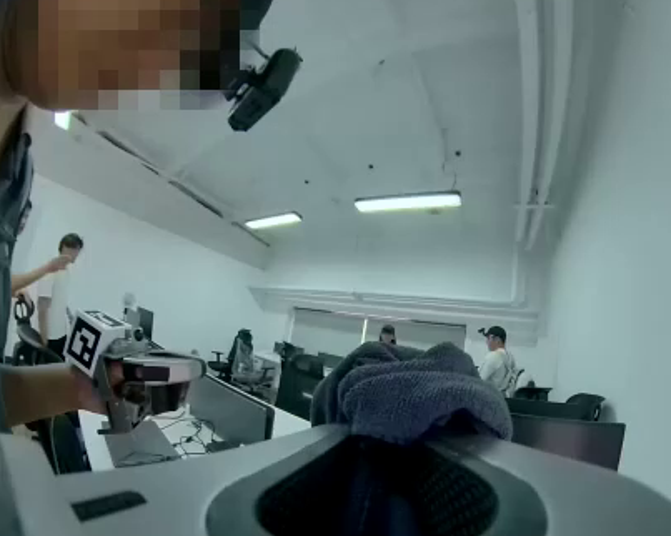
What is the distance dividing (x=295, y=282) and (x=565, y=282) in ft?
13.38

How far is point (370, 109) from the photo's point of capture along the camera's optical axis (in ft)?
7.24

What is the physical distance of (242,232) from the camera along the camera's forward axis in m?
5.03

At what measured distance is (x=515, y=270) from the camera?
8.391 feet

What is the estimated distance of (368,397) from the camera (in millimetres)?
89

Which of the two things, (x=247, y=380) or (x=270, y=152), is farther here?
(x=247, y=380)

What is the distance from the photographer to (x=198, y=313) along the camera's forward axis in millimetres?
4222

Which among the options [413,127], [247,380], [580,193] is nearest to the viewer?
[580,193]

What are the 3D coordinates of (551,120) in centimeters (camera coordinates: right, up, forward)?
(131.2, 99.9, 114.0)

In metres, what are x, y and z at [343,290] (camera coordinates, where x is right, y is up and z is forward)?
(0.123, -0.346, 3.896)

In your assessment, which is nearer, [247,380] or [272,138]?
[272,138]

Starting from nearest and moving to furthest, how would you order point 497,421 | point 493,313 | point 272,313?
point 497,421 < point 493,313 < point 272,313

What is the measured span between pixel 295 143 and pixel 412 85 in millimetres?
1490

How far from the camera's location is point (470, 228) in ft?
10.17

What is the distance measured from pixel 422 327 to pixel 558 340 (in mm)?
1977

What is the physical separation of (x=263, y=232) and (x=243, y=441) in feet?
15.22

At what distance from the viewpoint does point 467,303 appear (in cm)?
279.4

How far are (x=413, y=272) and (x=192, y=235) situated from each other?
3752mm

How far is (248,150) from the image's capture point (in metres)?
3.14

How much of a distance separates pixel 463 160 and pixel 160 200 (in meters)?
4.47

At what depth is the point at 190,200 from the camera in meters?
4.27

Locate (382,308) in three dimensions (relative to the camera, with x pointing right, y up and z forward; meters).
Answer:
(0.696, -0.615, 3.715)

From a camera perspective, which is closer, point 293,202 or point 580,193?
point 580,193
